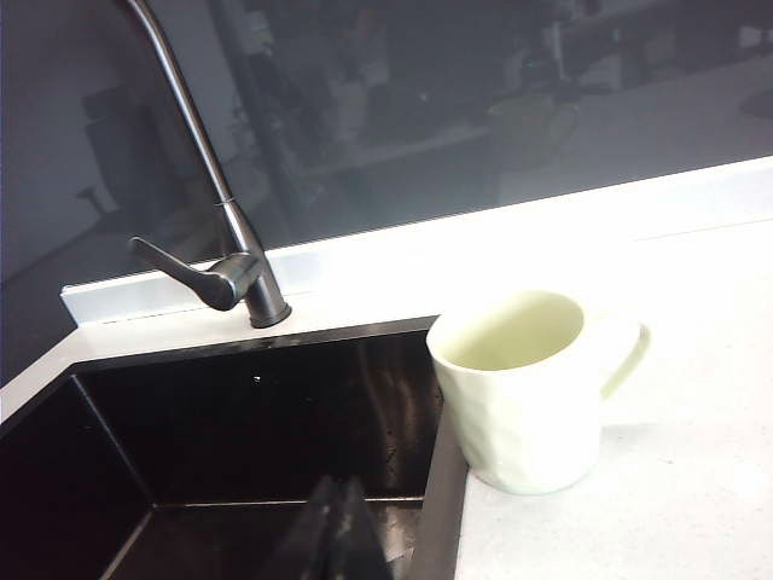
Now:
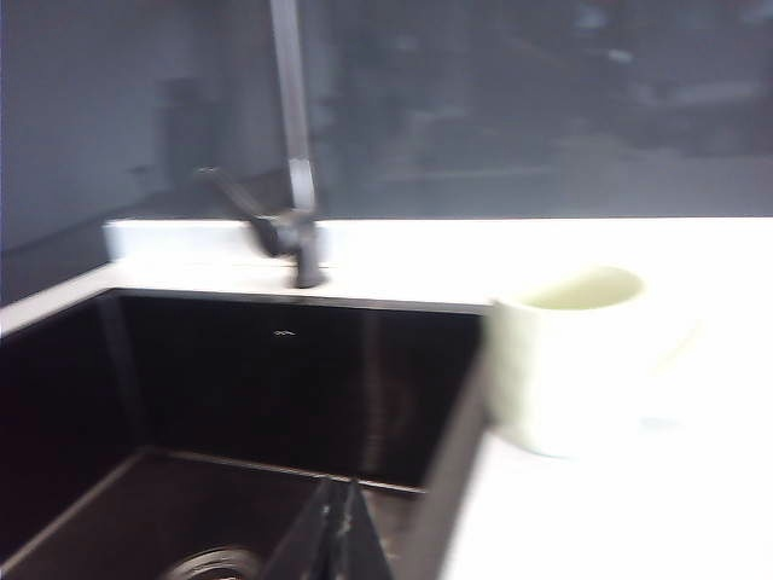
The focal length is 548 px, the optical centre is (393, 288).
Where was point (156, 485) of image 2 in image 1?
[174, 542]
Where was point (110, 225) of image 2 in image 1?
[67, 292]
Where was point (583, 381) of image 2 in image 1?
[545, 426]
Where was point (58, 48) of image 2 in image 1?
out of view
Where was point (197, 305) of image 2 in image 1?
[167, 367]
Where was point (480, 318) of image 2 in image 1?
hidden
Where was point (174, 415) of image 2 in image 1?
[175, 471]
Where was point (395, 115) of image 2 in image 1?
[320, 129]
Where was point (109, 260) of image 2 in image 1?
[75, 325]
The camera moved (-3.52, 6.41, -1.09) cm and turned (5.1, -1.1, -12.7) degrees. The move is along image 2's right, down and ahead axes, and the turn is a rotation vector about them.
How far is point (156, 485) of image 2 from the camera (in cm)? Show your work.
Match in image 1: (174, 542)
Lens distortion: small
Corrected for the turn = (174, 542) rotated by (-5.1, 1.1, 12.7) degrees = (120, 545)
Shift in y = 545 - 485 = 60 px
Pixels from centre = 545 - 288 = 257 px
Depth = (focal length * move down - pixels from centre * move ahead) / shift = (548 * 6.41 - 257 * (-1.09)) / 60 = (3512.68 - (-280.13)) / 60 = 3792.81 / 60 = 63.2 cm
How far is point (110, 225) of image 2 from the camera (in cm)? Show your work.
Match in image 1: (67, 292)
Lens distortion: small
Corrected for the turn = (67, 292) rotated by (-5.1, 1.1, 12.7) degrees = (83, 270)
Shift in y = 270 - 225 = 45 px
Pixels from centre = 270 - 288 = -18 px
Depth = (focal length * move down - pixels from centre * move ahead) / shift = (548 * 6.41 - (-18) * (-1.09)) / 45 = (3512.68 - 19.62) / 45 = 3493.06 / 45 = 77.6 cm
